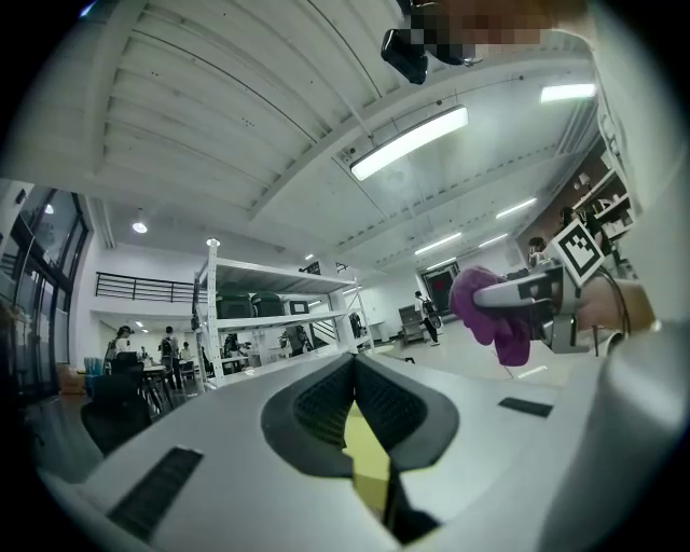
The estimated depth of the spot at pixel 371,183 from the camera is 195 cm.
Of the purple cloth at 487,317 and the spot at pixel 315,286, the one in front from the camera's view is the purple cloth at 487,317.
The difference in camera distance, the spot at pixel 428,233 minus the spot at pixel 397,139, is 274 cm.
Relative to the camera, the spot at pixel 375,333 sits at a depth of 551 cm.
From the look of it, the spot at pixel 455,228 is 384 cm from the camera.
The depth of the spot at pixel 251,209 is 178 cm.
The purple cloth at 487,317 lies at a distance from the spot at pixel 371,183 of about 218 cm.
